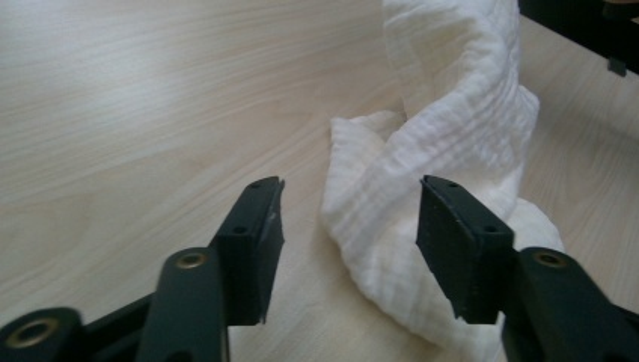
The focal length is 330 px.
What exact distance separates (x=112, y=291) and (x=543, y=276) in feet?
0.483

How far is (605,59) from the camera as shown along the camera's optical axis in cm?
42.4

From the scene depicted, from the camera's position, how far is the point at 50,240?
0.138 meters

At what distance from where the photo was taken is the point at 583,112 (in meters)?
0.319

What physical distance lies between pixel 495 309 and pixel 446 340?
69 millimetres

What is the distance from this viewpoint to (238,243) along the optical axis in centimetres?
7.1

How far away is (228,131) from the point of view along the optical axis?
0.199 m

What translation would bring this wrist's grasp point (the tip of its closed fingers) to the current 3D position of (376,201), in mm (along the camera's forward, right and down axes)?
(25, 14, 1)

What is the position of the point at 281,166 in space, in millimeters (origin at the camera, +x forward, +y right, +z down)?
(191, -23, -9)

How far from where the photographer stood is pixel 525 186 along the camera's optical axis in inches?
9.04

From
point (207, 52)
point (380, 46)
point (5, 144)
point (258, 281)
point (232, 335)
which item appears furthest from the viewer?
point (380, 46)

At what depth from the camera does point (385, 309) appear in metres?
0.148

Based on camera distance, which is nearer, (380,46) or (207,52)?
(207,52)

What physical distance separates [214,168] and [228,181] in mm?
12

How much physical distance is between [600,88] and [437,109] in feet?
1.135

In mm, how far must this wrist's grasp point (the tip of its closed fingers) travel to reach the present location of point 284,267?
59

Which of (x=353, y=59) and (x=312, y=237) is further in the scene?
(x=353, y=59)

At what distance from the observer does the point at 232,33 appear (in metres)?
0.267

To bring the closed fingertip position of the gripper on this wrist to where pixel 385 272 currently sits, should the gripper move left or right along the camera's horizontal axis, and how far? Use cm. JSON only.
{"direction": "right", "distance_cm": 1.9}

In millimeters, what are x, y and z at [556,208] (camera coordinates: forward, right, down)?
(222, 162, 19)

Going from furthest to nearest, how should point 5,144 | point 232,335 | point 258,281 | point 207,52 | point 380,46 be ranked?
point 380,46 → point 207,52 → point 5,144 → point 232,335 → point 258,281

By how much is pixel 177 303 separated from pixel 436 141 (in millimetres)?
121

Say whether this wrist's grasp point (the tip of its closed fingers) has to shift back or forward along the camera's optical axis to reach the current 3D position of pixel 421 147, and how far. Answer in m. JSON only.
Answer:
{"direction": "forward", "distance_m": 0.026}

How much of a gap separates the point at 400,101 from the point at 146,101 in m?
0.180

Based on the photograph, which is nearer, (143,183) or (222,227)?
(222,227)

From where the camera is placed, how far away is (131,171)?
0.548ft

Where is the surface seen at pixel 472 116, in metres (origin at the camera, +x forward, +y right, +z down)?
(0.151, 0.071, -0.030)
